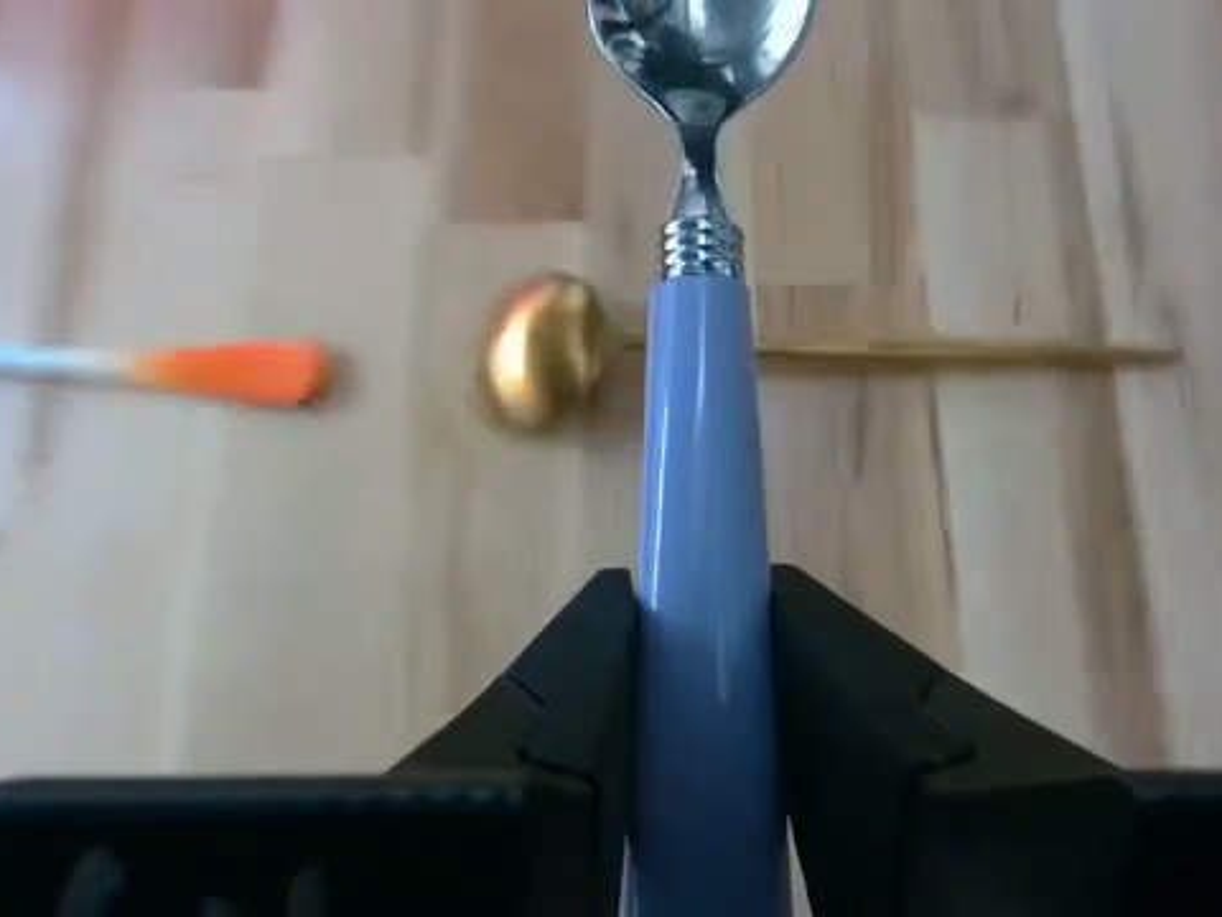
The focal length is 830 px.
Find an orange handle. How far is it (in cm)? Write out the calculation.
Position in the image: (271, 373)
Endpoints: (136, 374), (332, 374)
Apparent size = 332 - 136 = 196 px
Real size ~ 5.1 cm
Distance from the camera = focal length * real size / apparent size = 830 * 5.1 / 196 = 21.6 cm
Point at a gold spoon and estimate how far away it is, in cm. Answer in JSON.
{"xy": [553, 342], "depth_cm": 20.2}
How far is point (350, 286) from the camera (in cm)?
21.3
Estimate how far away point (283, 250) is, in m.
0.22
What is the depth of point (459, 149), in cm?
22.2
